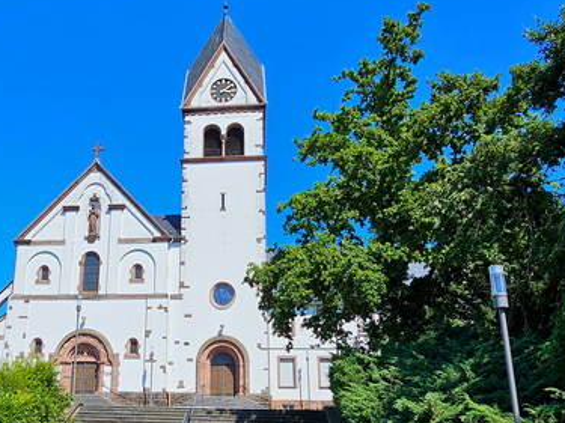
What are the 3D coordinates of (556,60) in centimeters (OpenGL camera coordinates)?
(504, 280, -1268)

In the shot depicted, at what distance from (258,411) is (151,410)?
12.3 feet

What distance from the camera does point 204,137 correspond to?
3444 centimetres

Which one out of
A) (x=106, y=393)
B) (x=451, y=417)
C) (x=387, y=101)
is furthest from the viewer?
(x=106, y=393)

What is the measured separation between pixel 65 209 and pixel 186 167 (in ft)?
21.8

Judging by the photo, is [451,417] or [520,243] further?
[520,243]

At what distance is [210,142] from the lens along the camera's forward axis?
3458cm

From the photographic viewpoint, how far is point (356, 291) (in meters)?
16.9

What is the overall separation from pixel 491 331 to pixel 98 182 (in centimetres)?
2311

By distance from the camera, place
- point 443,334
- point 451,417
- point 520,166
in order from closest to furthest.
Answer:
point 451,417 < point 520,166 < point 443,334

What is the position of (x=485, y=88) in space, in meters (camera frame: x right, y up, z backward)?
(5.44, 3.35, -18.26)

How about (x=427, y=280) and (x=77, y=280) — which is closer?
(x=427, y=280)

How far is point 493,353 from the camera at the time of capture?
13166mm

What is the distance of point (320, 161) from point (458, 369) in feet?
29.0

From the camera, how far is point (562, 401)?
1133 centimetres

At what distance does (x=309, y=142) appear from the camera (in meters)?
20.0

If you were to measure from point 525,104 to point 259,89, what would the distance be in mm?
21469

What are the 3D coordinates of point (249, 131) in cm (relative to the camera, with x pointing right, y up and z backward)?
(-179, 425, -3436)

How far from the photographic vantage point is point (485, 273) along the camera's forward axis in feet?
57.9

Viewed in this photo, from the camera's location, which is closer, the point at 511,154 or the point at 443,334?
the point at 511,154

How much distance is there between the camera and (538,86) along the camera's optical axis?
43.4 feet

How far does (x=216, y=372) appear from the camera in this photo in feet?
101

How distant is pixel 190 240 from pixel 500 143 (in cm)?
2077
